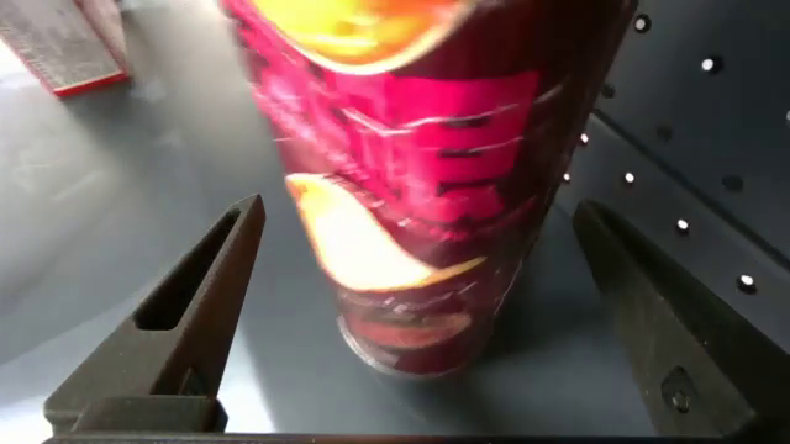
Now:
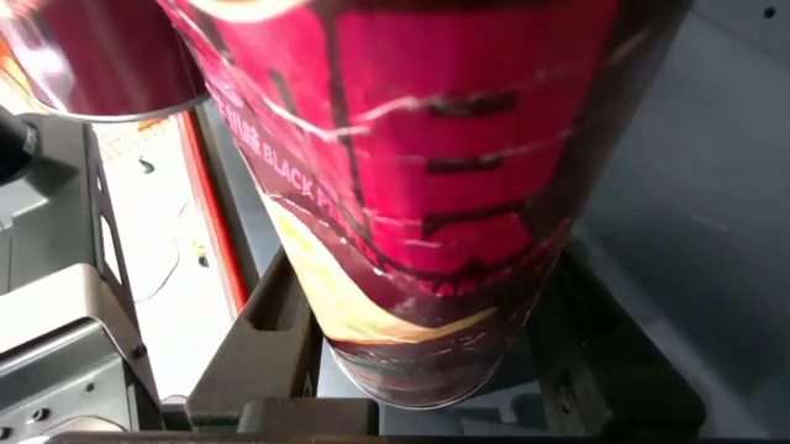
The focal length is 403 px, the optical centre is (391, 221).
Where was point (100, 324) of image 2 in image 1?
out of view
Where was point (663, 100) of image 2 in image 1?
hidden
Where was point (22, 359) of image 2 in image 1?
out of view
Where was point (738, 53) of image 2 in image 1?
hidden
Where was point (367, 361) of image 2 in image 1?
on the gripper
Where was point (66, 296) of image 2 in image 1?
out of view
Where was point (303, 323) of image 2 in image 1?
on the gripper
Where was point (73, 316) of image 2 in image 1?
out of view
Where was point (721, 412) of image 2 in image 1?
out of view
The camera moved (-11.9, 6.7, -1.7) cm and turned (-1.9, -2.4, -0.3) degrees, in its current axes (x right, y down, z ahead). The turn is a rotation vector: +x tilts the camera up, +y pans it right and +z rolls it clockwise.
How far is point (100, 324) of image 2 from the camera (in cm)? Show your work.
In image 1: out of view, so can't triangulate
Depth by eye ~ 31.1 cm
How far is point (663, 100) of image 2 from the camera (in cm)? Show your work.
In image 1: hidden, so can't triangulate
Depth by eye ~ 22.4 cm
